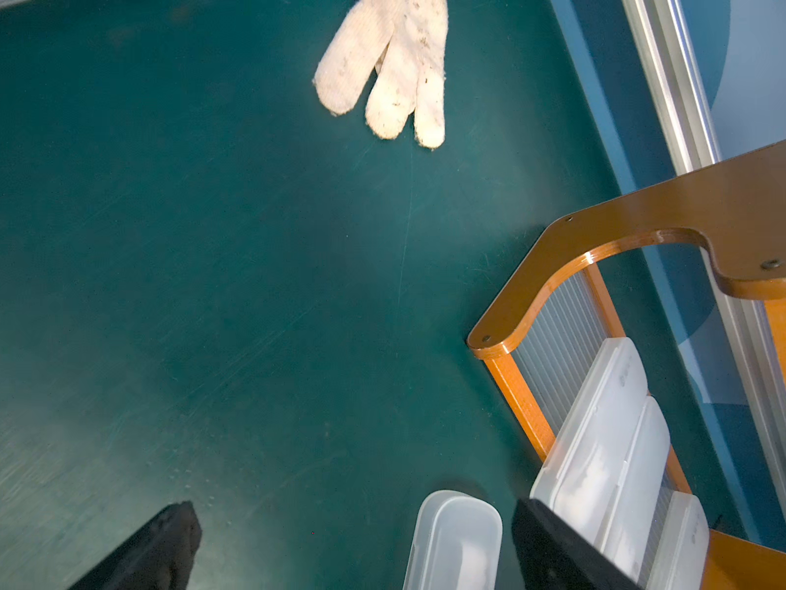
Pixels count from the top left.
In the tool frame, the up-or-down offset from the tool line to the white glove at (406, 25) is 156 mm up.
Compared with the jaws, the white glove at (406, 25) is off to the right.
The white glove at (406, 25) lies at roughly 233 mm from the camera.
